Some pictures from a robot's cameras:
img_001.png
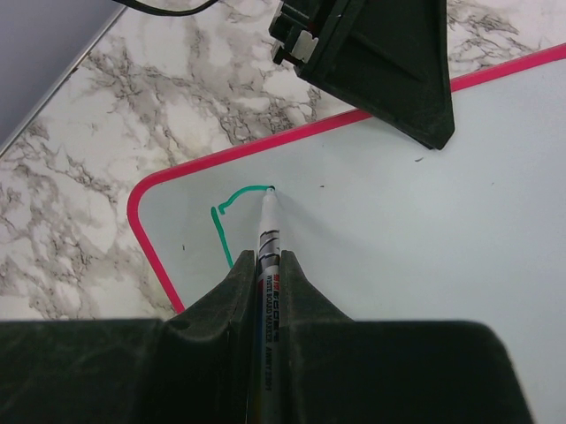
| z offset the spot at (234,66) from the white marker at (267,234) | 26.4 cm |
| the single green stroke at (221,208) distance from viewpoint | 19.7 cm |
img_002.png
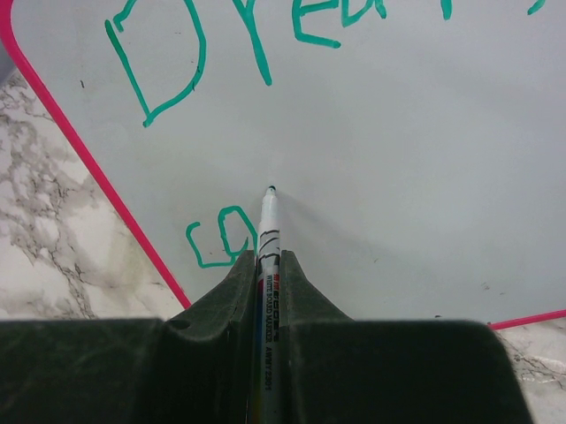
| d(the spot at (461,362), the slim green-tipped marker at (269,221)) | 12.1 cm |
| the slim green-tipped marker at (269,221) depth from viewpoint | 15.5 cm |
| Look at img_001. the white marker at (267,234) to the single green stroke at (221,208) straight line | 5.5 cm |
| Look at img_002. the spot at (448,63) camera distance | 15.3 cm |
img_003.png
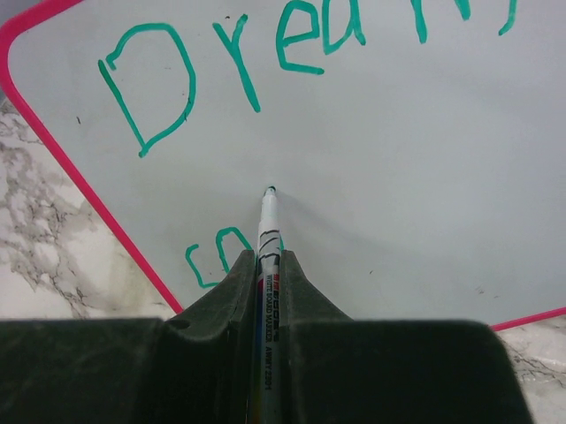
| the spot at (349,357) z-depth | 3.8 cm |
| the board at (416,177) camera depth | 18.3 cm |
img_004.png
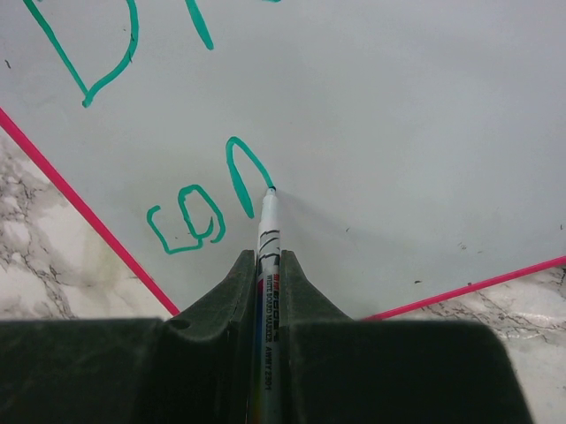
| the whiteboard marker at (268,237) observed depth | 14.7 cm |
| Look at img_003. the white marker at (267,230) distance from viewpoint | 14.8 cm |
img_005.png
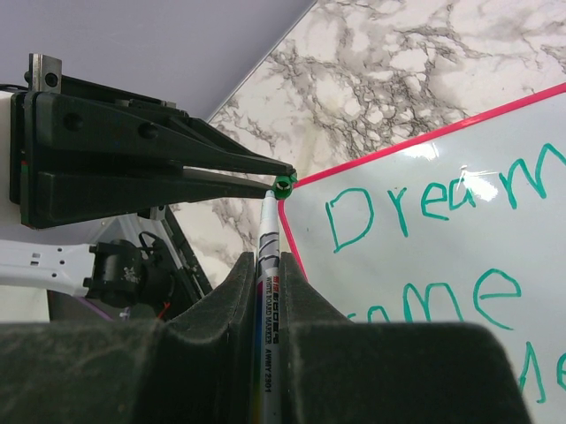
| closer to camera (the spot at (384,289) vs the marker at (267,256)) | the marker at (267,256) |
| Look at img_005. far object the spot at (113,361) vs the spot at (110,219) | the spot at (110,219) |
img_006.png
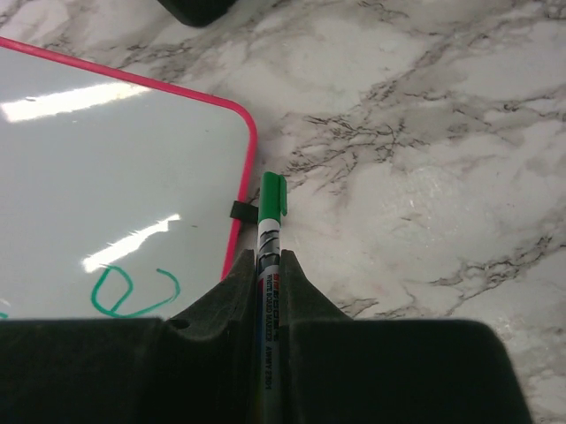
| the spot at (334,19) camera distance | 28.5 cm |
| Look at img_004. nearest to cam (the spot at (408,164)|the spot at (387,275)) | the spot at (408,164) |
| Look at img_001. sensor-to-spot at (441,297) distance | 22.8 cm |
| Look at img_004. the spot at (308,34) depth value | 14.8 cm |
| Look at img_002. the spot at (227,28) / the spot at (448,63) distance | 9.8 cm |
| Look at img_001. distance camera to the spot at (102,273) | 38.8 cm |
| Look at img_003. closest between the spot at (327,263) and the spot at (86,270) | the spot at (327,263) |
